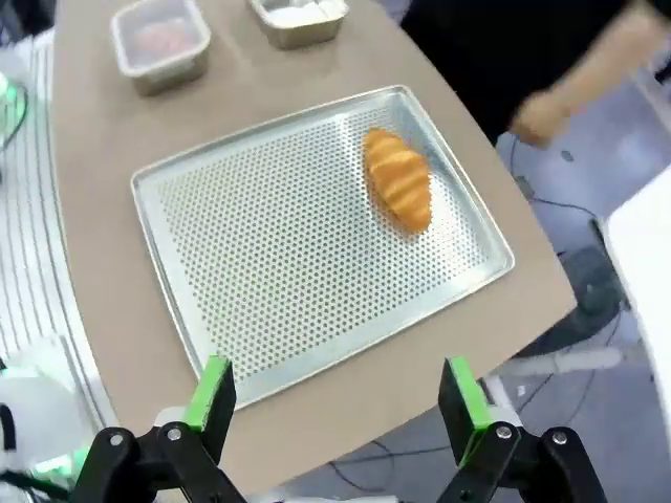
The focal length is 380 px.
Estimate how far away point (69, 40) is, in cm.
49.3
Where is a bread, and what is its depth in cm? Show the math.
Position in the image: (398, 178)
Edges: (378, 195), (423, 158)
Size in the image = √((423 - 378)² + (195 - 158)²) = 58 px
Real size ≈ 7.1 cm
Depth = focal length × real size / size in the image = 380 × 7.1 / 58 = 46.5 cm
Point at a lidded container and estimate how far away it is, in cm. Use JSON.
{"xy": [160, 40], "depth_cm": 46.3}
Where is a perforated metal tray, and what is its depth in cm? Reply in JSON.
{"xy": [274, 241], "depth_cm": 42.9}
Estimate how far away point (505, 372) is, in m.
1.146
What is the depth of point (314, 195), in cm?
45.3
